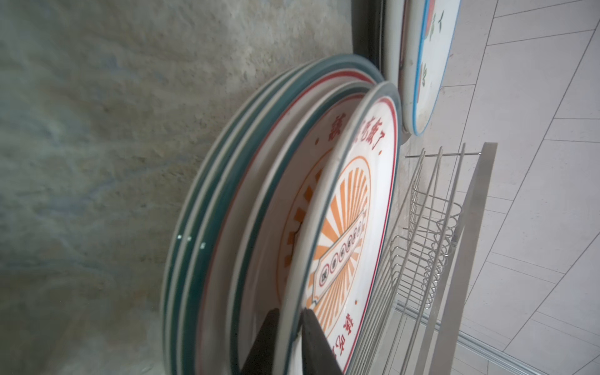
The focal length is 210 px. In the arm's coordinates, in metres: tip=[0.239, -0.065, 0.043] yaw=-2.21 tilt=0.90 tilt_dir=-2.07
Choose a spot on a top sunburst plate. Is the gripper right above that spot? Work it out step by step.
Top sunburst plate: pixel (351, 227)
Going straight down, the gripper lands at: (233, 282)
Gap right in the image ≈ 0.075 m
Gap up in the image ≈ 0.013 m
Image right, in the arm's axes = (cos(yaw), sin(yaw)) = (cos(-2.21), sin(-2.21)) = (-0.597, -0.803)
Image up, in the arm's axes = (-sin(yaw), cos(yaw)) = (0.803, -0.597)
Move = gap right · image right + gap up · image up = 0.075 · (-0.597, -0.803) + 0.013 · (0.803, -0.597) = (-0.034, -0.068) m
Target = tip + move = (0.239, -0.065) + (-0.034, -0.068) = (0.205, -0.133) m
Distance to move = √((-0.034)² + (-0.068)²) = 0.076 m
Lined up (within 0.02 m)? 0.076 ≥ 0.02, so no
